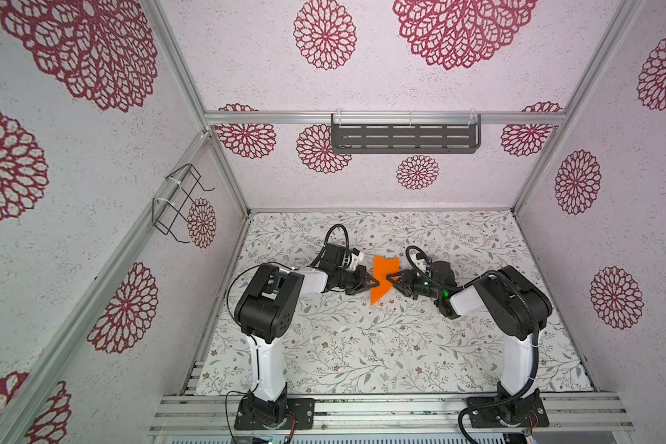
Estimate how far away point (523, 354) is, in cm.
58.1
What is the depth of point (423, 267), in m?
0.940
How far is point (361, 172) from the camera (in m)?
1.138
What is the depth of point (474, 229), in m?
1.183
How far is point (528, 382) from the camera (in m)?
0.618
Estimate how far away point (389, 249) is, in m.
1.116
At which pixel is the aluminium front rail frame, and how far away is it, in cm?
(176, 414), 76.5 cm
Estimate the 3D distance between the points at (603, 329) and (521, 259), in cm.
32.7
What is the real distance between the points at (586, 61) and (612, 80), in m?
0.096
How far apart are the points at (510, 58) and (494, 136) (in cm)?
25.8
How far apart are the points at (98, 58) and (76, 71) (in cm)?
7.0
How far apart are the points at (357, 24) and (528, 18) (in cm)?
45.5
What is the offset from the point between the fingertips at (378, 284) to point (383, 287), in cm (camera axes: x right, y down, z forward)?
1.8, 1.0, -1.1
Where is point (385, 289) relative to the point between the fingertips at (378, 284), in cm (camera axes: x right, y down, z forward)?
2.3, 1.7, -1.1
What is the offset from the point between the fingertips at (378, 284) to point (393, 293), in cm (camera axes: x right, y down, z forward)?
5.0, 3.3, 1.1
